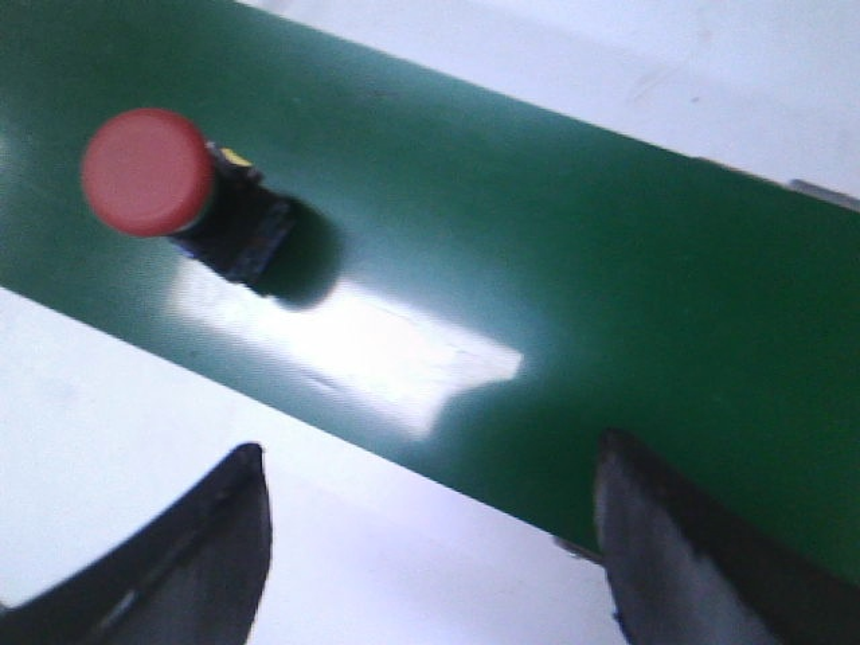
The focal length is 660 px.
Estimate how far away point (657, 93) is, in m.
0.321
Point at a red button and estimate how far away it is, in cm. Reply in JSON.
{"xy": [148, 171], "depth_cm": 17.2}
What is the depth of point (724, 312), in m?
0.237
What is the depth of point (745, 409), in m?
0.232
